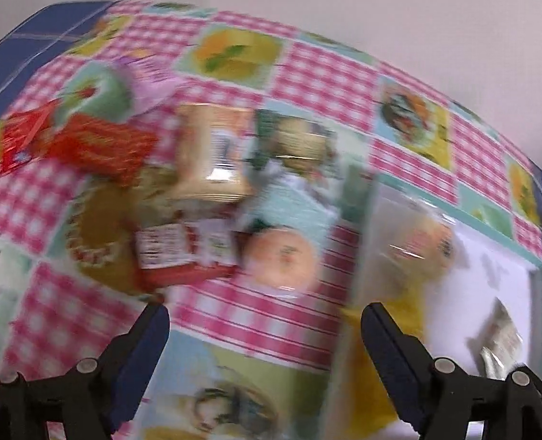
1. does the camera sit more than 300 millimetres from the orange round snack seen at (281, 254)
nope
2. does the camera sit more than 90 millimetres from the surface at (154, 199)
yep
3. does the camera sit more than 41 millimetres from the surface at (142, 351)
yep
4. does the camera sit more than 600 millimetres from the surface at (474, 58)
nope
5. does the camera sit more than 100 millimetres from the surface at (491, 339)
yep
6. does the camera sit more than 100 millimetres from the surface at (300, 134)
yep
7. Next: the surface at (158, 262) or the surface at (105, 393), which is closer to the camera?
The nearer one is the surface at (105, 393).
